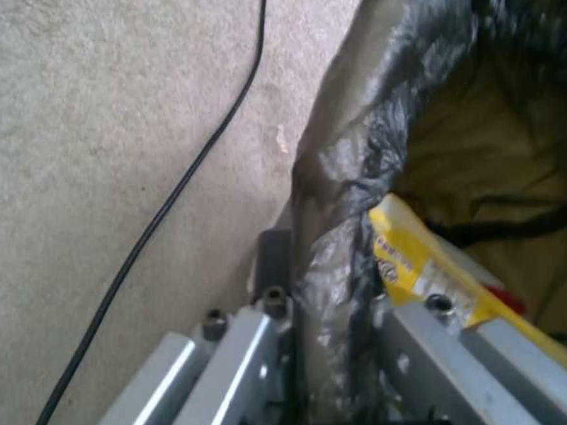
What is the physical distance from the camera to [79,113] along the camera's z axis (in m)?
0.270

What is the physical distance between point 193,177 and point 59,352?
6.41 inches

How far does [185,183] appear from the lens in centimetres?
31.7

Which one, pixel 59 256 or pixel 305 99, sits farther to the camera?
pixel 305 99

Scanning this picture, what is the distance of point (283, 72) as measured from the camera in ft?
1.429

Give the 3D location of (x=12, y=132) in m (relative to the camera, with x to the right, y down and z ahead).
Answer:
(-0.213, -0.047, 0.238)

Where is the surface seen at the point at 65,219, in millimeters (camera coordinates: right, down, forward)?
(-177, 4, 248)

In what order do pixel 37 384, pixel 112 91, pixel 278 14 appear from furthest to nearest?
1. pixel 278 14
2. pixel 112 91
3. pixel 37 384

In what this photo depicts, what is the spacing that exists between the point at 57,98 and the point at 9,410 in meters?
0.184

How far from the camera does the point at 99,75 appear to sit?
286mm

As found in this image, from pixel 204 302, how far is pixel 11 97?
20.6cm

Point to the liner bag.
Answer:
(350, 190)

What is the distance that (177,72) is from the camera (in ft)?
1.099

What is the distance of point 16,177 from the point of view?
0.234 metres

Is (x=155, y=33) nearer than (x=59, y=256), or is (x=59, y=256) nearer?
(x=59, y=256)

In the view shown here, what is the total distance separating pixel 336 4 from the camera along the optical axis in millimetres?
540

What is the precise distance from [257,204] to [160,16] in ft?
0.617

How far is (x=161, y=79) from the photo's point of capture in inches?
12.69
